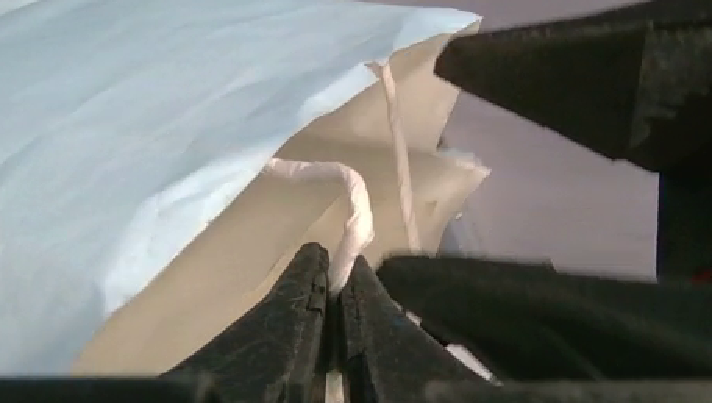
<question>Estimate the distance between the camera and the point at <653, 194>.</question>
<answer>It's roughly 66.2 centimetres from the lens.</answer>
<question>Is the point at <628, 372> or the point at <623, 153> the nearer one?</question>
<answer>The point at <628, 372>, it seems.</answer>
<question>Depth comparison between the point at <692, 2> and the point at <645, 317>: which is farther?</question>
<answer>The point at <692, 2>.</answer>
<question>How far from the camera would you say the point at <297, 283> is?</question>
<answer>The point at <297, 283> sits about 11.2 centimetres away.</answer>
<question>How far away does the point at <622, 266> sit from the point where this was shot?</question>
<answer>About 74.5 centimetres from the camera.</answer>
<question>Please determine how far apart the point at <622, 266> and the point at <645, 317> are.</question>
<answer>About 67.0 centimetres.</answer>
